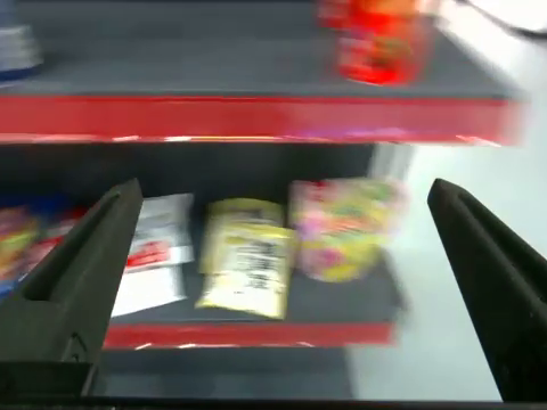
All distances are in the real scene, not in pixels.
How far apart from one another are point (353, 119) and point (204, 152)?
484 mm

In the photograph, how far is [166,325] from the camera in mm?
631

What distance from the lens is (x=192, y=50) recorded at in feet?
1.35

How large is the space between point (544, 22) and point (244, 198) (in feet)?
12.91

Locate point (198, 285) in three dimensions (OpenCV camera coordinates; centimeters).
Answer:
(-13.9, 14.8, 68.4)

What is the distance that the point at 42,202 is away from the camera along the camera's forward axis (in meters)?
0.79

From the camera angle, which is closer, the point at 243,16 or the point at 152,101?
the point at 152,101

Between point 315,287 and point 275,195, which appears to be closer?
point 315,287

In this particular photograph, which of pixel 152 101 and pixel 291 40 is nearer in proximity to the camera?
pixel 152 101

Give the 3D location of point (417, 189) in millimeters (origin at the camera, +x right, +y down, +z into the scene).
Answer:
(696, -75, 1860)

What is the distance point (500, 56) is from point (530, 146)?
3.845ft

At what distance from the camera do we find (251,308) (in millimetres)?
643

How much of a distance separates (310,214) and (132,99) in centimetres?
36.1

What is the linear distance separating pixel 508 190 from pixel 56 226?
6.467 ft

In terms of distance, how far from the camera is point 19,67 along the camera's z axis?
33.3cm

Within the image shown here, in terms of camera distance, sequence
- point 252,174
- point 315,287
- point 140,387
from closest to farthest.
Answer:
1. point 315,287
2. point 252,174
3. point 140,387

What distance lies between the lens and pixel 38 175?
783mm

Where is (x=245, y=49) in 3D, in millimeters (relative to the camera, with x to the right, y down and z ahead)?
(-32, -175, 420)

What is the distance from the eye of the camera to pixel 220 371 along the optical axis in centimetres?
100.0

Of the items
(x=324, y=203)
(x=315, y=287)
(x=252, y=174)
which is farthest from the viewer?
(x=252, y=174)

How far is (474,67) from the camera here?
400 mm

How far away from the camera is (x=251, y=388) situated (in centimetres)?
97.5

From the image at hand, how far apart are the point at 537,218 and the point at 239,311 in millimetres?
1699
